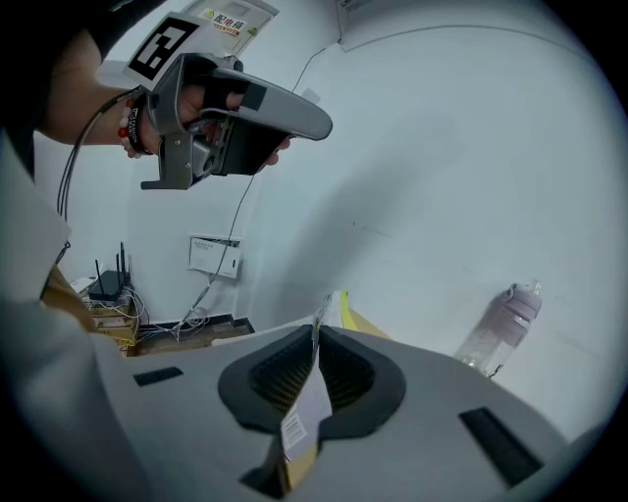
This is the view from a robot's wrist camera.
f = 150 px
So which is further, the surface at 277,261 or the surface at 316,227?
the surface at 277,261
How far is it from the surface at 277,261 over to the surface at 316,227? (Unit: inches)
approx. 12.4 inches
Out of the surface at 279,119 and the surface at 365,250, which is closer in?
the surface at 279,119
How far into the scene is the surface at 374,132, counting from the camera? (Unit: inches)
approx. 17.0 inches
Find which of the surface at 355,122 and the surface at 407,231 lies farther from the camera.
the surface at 355,122
